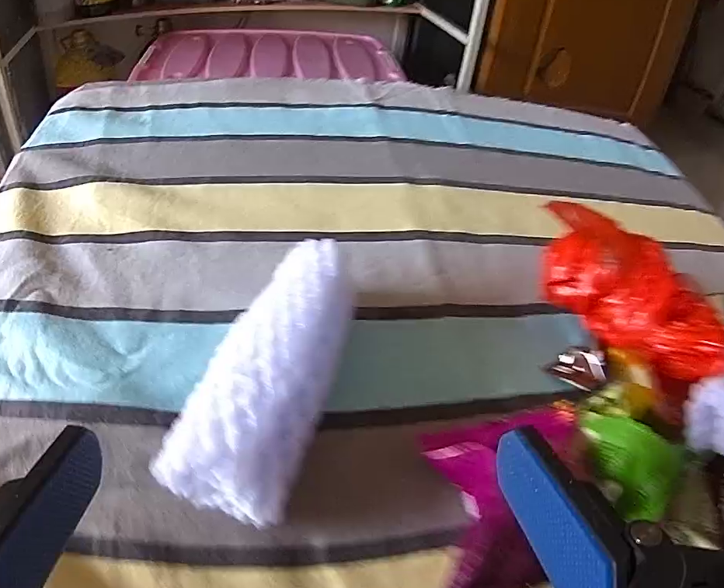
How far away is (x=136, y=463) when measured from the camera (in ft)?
0.49

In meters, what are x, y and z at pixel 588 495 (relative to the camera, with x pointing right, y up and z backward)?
(0.046, -0.039, -0.080)

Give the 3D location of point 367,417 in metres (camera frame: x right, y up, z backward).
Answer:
(0.003, -0.047, -0.181)

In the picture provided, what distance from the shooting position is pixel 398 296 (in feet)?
0.74

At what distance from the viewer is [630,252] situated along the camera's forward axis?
0.18 meters

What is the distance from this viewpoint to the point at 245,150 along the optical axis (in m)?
0.29

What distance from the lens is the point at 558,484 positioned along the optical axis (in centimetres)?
8.5

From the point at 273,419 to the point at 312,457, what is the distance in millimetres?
29

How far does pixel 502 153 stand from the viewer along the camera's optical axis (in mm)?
344

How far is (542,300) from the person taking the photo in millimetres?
242

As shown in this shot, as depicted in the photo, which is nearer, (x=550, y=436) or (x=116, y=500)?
(x=116, y=500)

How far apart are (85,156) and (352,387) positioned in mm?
232

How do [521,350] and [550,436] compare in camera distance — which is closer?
[550,436]

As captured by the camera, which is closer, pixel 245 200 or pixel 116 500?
pixel 116 500

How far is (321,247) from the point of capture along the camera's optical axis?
19.1cm

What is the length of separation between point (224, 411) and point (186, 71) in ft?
2.80

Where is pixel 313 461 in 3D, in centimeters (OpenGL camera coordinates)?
(-1.6, -6.1, -16.5)

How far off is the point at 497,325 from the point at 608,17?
4.397 ft

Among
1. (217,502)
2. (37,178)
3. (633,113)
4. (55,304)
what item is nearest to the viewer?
(217,502)

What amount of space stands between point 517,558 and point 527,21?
1.26m

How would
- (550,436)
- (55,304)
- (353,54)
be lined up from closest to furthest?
(550,436), (55,304), (353,54)

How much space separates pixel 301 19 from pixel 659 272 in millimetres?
1146

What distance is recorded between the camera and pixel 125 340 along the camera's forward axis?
0.598ft
